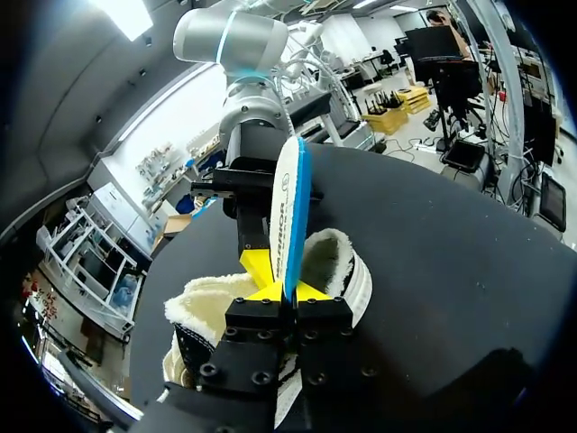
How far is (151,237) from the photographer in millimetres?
3191

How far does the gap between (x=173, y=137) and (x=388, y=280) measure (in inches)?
192.16

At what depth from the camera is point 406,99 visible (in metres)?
1.781

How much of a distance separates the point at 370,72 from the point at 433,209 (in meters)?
6.098

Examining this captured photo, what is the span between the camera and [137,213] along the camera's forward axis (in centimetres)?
332.5

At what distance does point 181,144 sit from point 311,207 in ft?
15.310

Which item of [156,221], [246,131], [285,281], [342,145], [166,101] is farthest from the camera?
[166,101]

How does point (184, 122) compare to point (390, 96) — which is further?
point (184, 122)

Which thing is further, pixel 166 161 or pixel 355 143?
pixel 166 161

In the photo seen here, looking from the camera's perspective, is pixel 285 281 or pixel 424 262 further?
pixel 424 262

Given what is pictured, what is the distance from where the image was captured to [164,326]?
251mm

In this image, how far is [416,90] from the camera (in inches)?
67.53

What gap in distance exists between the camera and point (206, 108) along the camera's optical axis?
3.686m

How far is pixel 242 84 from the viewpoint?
234 millimetres

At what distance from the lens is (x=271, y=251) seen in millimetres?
132

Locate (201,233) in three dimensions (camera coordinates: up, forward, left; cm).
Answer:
(-5.5, 44.7, 22.6)

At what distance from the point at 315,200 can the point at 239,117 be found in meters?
0.138

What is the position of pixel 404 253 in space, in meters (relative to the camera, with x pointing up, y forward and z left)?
(-0.039, 0.152, -0.106)

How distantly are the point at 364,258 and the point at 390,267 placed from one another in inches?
1.17

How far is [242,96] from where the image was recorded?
215 millimetres

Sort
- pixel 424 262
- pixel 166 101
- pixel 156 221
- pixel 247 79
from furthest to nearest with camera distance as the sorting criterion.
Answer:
1. pixel 166 101
2. pixel 156 221
3. pixel 247 79
4. pixel 424 262

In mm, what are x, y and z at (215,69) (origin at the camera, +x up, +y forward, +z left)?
(3379, 3324, 1786)

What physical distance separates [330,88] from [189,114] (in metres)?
3.613
